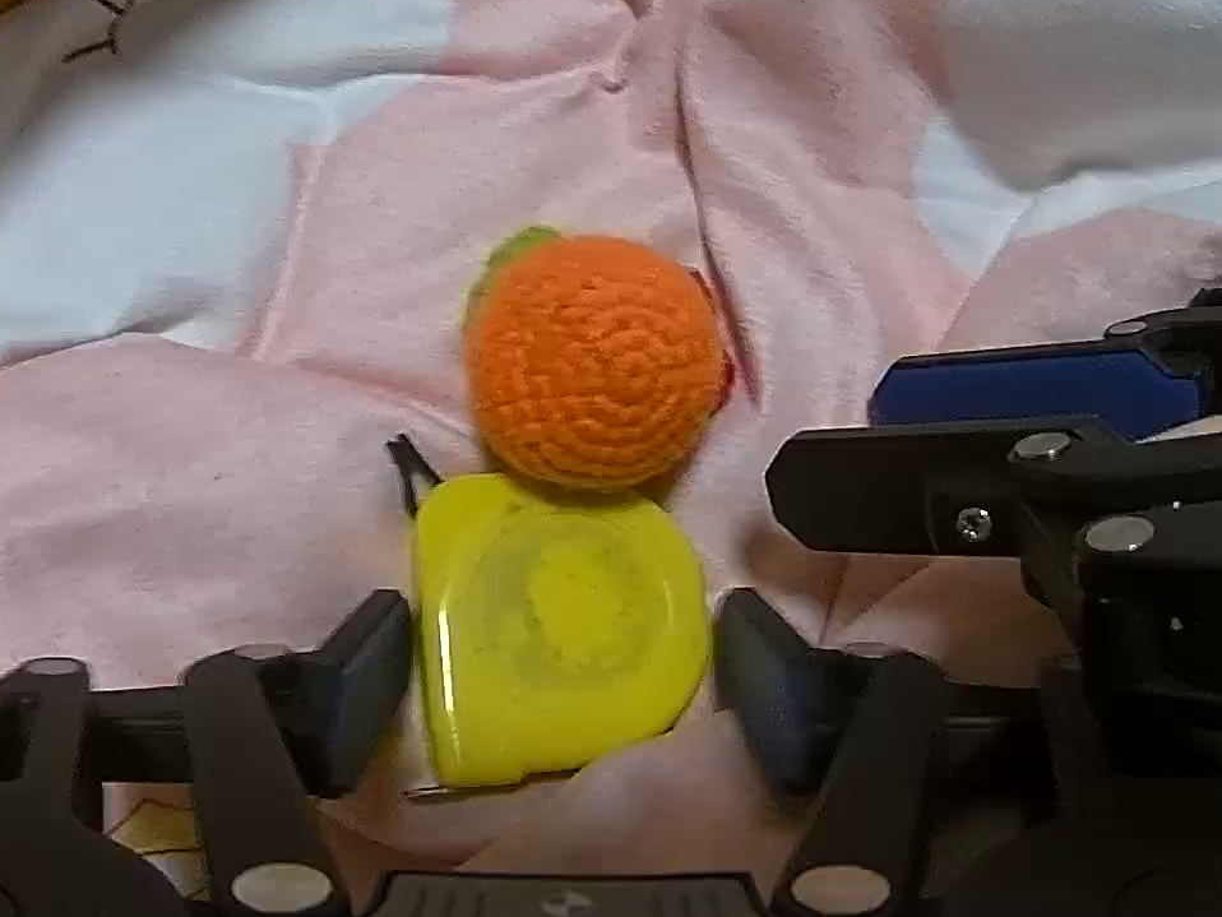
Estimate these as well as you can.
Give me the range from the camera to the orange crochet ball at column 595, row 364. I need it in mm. around 148 mm
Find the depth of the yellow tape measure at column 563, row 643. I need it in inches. around 5 in
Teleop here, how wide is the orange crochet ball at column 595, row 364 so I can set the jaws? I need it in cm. around 5 cm
